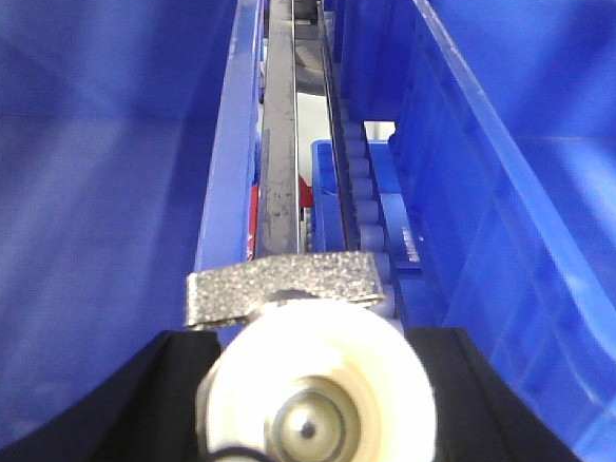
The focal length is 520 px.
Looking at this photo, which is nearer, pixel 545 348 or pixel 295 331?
pixel 295 331

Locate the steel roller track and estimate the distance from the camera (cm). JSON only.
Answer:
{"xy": [352, 194], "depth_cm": 52.0}

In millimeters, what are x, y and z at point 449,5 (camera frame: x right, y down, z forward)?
(131, -208, 477)

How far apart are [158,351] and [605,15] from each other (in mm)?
548

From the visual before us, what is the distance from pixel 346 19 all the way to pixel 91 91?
0.919ft

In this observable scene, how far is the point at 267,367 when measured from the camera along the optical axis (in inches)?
3.41

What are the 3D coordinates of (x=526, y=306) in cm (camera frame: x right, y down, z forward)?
(10.3, 3.5, 24.8)

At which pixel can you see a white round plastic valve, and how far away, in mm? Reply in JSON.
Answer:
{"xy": [316, 405], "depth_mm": 88}

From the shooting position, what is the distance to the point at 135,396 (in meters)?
0.088

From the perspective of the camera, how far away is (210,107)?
1.815 feet

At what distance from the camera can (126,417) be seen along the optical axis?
8.3 centimetres

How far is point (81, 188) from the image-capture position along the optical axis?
0.480 m

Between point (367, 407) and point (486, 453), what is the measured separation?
0.062ft

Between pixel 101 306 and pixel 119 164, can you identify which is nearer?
pixel 101 306

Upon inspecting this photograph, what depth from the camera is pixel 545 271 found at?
0.738 ft

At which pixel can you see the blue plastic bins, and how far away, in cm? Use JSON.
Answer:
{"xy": [104, 194], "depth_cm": 47.4}

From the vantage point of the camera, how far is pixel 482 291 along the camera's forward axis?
0.312m

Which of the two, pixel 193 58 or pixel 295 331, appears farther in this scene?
pixel 193 58

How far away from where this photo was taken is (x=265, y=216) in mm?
391

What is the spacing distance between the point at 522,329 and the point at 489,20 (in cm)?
35.3
